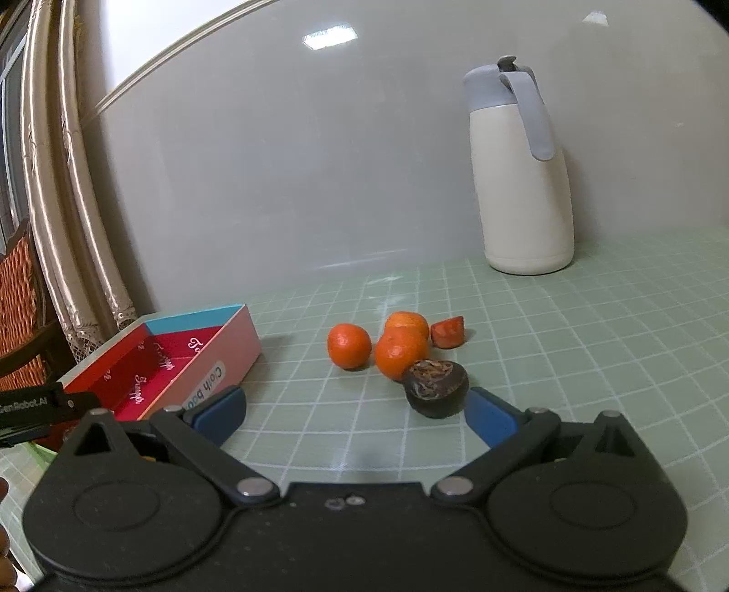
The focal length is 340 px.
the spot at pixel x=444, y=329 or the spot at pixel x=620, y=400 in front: the spot at pixel x=620, y=400
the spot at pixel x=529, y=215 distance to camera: 0.345 m
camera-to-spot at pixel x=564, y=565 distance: 0.032 m
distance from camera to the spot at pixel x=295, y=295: 0.520 m
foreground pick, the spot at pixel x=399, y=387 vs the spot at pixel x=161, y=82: the spot at pixel x=399, y=387
